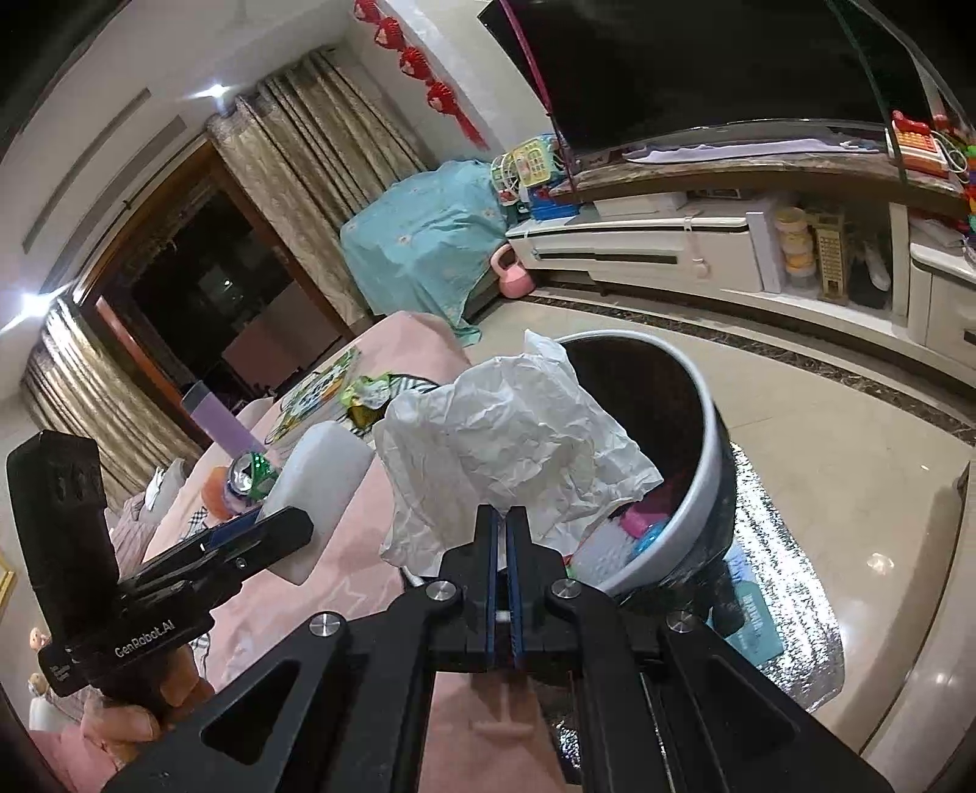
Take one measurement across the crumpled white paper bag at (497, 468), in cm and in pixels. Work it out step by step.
Physical size ≈ 9.0 cm
Opposite edges: (392, 521), (607, 413)
Apparent size = √((607 - 392)² + (521 - 413)²) = 241 px
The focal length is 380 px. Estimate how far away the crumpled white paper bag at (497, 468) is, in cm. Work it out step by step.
Distance from the camera = focal length × physical size / apparent size = 380 × 9.0 / 241 = 14.2 cm
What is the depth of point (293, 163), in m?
1.769
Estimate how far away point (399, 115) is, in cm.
194.2
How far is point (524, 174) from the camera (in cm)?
130.0
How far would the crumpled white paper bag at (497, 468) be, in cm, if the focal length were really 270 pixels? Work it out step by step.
Distance from the camera = focal length × physical size / apparent size = 270 × 9.0 / 241 = 10.1 cm
